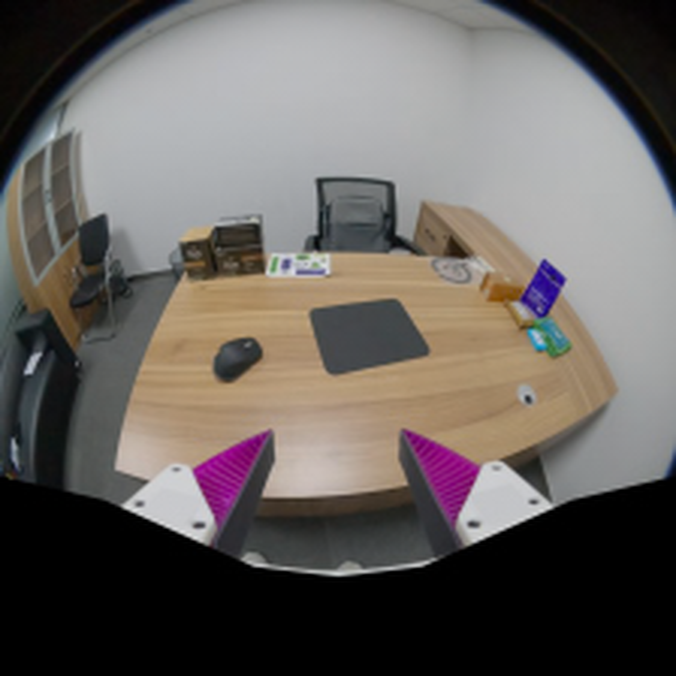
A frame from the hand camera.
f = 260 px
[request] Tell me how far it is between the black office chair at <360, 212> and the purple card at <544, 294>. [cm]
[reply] Approximately 88.9cm
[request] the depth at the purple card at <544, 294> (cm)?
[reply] Approximately 70.2cm
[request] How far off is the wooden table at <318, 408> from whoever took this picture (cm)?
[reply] Approximately 48.9cm
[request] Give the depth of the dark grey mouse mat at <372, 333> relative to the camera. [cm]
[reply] Approximately 63.0cm
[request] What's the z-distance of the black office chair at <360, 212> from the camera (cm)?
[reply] Approximately 116.5cm
